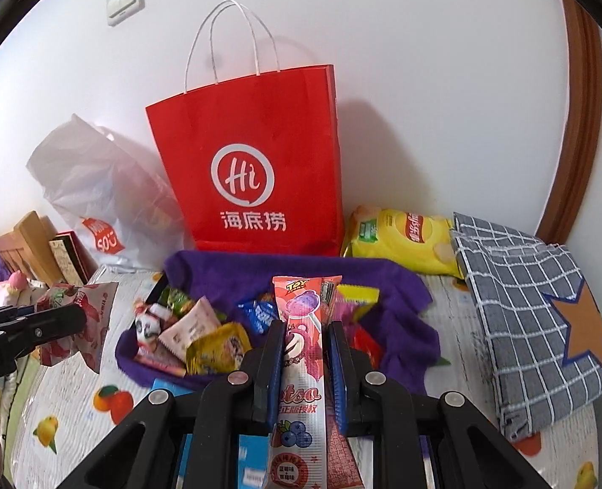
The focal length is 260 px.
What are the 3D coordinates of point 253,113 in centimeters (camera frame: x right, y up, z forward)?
(-5.1, 13.8, 24.8)

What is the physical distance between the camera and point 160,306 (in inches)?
10.73

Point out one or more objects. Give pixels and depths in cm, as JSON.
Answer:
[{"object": "yellow chip bag", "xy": [403, 236], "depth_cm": 35.8}, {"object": "grey checked bag", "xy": [529, 304], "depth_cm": 25.4}, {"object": "long pink lollipop packet", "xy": [301, 355], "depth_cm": 9.5}]

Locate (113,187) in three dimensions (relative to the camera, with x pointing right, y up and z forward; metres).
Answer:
(-0.278, 0.090, 0.307)

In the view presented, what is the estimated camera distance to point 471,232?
0.36 m

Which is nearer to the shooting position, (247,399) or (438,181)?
(247,399)

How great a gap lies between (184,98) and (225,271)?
0.827 feet

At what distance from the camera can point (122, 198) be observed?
1.054 ft

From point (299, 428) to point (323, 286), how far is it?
67 mm

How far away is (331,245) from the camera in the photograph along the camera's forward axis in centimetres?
34.1

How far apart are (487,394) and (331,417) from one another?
0.824 ft

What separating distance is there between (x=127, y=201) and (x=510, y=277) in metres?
0.59

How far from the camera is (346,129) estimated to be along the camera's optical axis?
0.37 meters

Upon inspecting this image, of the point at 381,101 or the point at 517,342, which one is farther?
the point at 381,101

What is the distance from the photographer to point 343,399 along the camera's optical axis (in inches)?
2.71

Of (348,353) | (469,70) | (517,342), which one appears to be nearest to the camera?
(348,353)

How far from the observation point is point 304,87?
21.9 cm

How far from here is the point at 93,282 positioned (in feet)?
1.38
